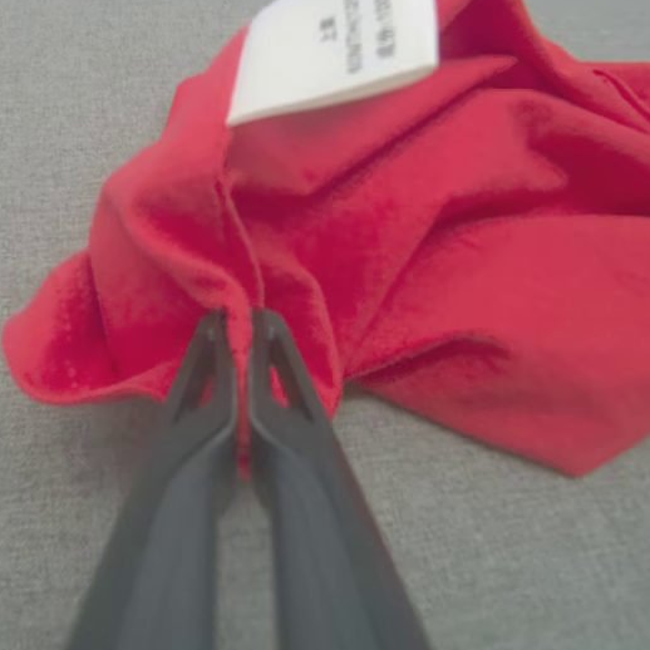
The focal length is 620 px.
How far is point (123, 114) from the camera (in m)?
0.220
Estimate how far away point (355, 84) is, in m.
0.088
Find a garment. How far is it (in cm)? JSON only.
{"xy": [495, 236], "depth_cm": 15.4}
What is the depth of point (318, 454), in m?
0.072
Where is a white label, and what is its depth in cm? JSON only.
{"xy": [338, 45], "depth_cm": 9.1}
